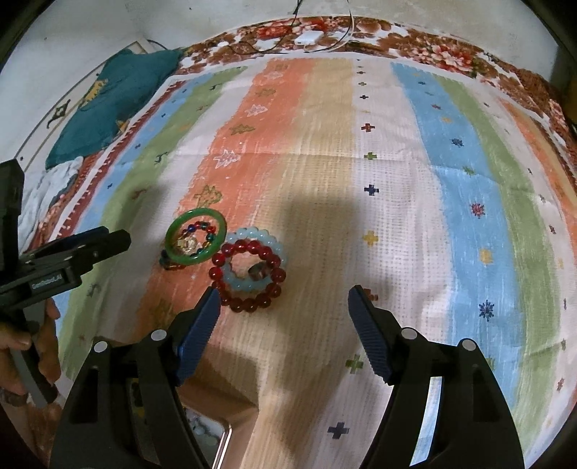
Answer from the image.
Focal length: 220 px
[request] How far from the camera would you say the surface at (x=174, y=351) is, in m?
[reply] 0.067m.
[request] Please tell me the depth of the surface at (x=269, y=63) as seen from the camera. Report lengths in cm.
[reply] Maybe 45.2cm.
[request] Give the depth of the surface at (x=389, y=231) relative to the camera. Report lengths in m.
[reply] Around 0.201m.
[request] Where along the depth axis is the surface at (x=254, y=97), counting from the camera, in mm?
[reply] Its depth is about 370mm.
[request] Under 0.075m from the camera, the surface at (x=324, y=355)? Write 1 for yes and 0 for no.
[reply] 0
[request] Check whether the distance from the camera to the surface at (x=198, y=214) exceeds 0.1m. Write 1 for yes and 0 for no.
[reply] 1
